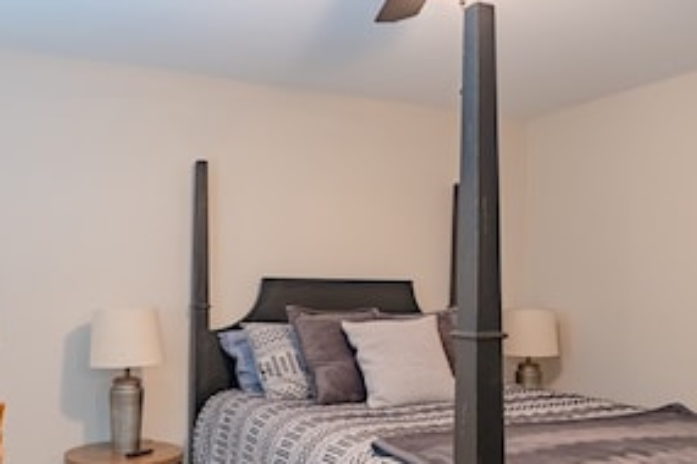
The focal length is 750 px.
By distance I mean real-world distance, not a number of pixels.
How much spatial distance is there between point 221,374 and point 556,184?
2.18 meters

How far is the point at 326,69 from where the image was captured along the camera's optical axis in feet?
11.3

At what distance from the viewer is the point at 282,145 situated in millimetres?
3786

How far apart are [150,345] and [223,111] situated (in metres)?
1.23

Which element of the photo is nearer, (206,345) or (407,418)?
(407,418)

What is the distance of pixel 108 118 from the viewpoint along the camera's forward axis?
335 cm

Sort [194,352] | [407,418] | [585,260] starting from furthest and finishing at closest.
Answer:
[585,260] → [194,352] → [407,418]

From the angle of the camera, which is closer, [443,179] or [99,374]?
[99,374]

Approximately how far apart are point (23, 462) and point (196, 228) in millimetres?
1289

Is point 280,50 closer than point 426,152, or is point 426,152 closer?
point 280,50

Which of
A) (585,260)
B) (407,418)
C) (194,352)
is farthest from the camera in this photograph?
(585,260)

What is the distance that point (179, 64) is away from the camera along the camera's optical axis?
338 cm

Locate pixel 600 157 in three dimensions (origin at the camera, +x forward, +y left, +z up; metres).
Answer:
(4.05, -1.30, 0.38)

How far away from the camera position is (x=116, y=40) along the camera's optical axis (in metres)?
3.03

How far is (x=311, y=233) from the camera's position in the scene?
3850 mm

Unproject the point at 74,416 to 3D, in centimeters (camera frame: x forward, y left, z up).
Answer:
(321, 123, -83)

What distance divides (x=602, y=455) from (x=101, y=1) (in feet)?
7.14

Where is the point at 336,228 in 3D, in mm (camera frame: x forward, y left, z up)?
(3921, 76, 16)

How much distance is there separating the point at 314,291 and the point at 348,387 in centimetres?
72

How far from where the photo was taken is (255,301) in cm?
364

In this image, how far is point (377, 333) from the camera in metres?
3.27

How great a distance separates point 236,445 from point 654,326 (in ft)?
6.89

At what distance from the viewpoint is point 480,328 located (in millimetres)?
1620
